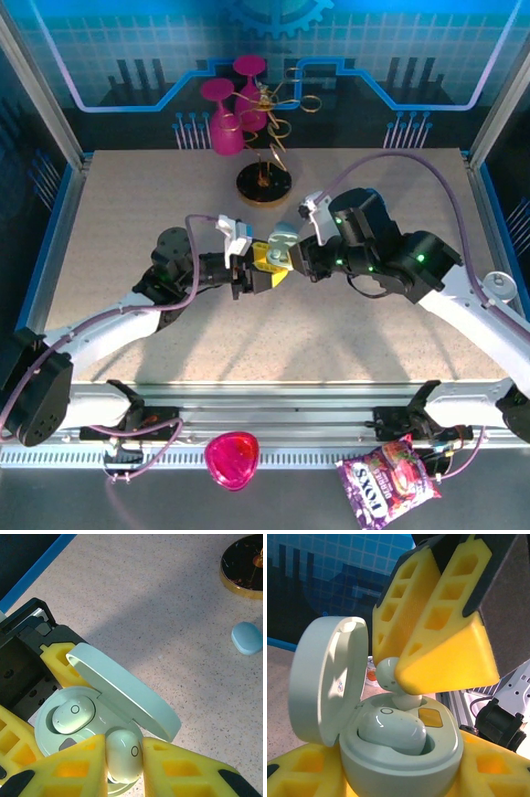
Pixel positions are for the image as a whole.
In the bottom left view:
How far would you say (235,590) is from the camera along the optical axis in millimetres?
435

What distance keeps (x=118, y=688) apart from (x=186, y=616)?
0.405m

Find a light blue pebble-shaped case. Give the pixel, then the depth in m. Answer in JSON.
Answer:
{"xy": [248, 637], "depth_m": 0.375}

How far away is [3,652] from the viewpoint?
124mm

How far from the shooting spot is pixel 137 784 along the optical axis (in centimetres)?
35.3

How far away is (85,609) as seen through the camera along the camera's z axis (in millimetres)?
528

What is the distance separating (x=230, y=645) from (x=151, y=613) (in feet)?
0.576

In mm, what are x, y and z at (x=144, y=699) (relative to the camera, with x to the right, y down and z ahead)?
(5, 13, 79)

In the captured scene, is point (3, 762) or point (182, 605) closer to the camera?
point (3, 762)

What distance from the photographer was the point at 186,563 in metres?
0.504

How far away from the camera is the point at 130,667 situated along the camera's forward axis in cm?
43.8

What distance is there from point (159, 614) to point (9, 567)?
1.598 feet

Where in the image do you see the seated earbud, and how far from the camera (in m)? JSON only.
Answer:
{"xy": [73, 715], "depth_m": 0.102}

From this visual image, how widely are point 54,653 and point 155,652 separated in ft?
1.073

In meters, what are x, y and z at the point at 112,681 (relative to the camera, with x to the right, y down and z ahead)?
(-0.007, 0.006, 0.080)

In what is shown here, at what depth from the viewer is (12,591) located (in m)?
0.638

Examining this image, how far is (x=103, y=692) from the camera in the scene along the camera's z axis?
0.114m

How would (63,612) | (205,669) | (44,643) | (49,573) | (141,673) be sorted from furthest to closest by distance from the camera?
(49,573)
(63,612)
(141,673)
(205,669)
(44,643)

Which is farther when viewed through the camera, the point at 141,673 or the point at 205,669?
the point at 141,673
